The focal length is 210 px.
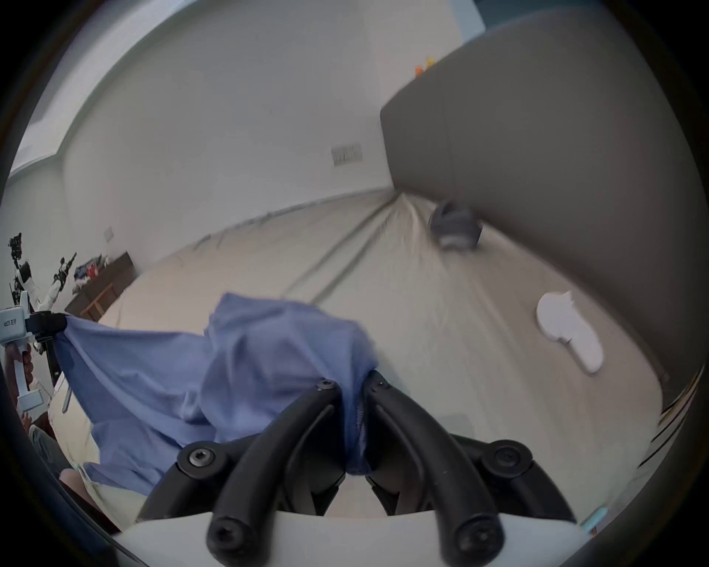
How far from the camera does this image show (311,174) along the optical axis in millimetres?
1153

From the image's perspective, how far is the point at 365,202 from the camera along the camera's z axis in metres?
0.935

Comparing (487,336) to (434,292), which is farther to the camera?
(434,292)

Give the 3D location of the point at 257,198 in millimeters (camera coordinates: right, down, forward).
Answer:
(-617, -543, 1170)

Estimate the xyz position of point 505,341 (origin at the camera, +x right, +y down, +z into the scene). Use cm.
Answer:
(19.0, 7.2, 21.3)

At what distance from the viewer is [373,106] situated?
0.953 metres

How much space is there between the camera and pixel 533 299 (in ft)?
0.822

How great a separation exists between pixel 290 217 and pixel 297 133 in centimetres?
54.3

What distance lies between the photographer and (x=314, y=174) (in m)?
1.153

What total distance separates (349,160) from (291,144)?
14.34 inches

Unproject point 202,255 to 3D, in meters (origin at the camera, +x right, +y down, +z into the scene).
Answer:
(-0.750, -0.142, 0.856)

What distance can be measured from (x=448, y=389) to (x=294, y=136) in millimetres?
1361

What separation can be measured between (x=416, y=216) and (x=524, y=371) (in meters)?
0.556

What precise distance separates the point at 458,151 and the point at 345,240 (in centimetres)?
41.9

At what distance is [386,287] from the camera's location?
1.168 feet

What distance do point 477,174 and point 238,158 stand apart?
1.282 meters

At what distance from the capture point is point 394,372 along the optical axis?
0.222 m

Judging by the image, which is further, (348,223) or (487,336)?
(348,223)

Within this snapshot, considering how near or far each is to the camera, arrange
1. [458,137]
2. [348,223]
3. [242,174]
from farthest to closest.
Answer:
[242,174] > [348,223] > [458,137]

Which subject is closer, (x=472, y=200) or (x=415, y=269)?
(x=415, y=269)

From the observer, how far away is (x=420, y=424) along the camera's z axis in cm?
5.9

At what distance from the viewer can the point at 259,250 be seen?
68.1 centimetres

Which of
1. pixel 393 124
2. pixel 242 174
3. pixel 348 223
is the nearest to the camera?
pixel 348 223
